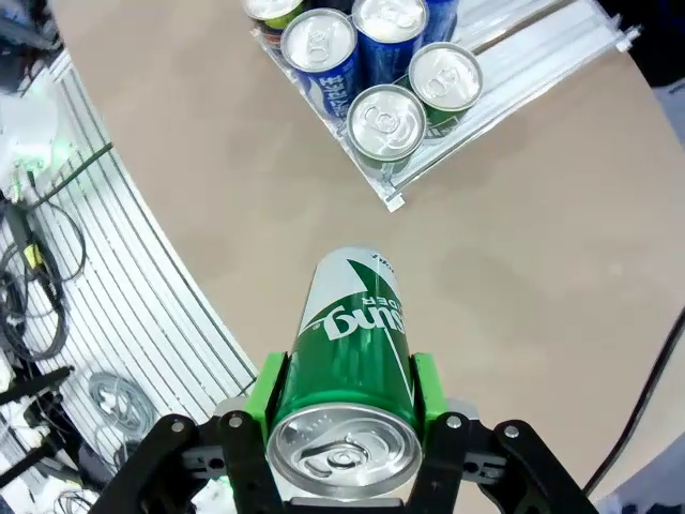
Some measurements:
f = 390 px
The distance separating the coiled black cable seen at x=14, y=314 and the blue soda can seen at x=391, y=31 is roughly 84.9 cm.
